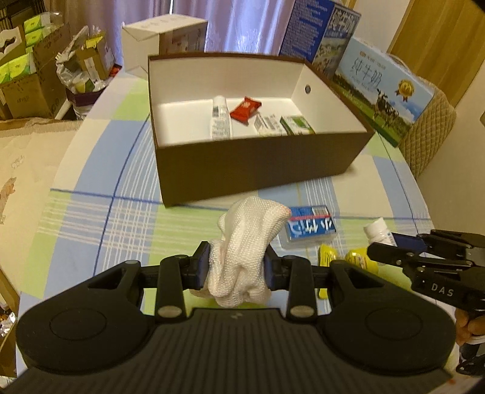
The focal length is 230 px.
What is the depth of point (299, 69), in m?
0.449
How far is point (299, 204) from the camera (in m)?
0.355
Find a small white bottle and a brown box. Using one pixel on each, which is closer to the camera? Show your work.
Small white bottle: pixel (221, 125), depth ≈ 39.5 cm
Brown box: pixel (197, 167), depth ≈ 25.5 cm
Compare the depths: 25.5 < 39.5
Answer: brown box
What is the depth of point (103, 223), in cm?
27.3
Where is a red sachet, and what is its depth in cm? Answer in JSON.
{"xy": [248, 107], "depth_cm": 43.0}
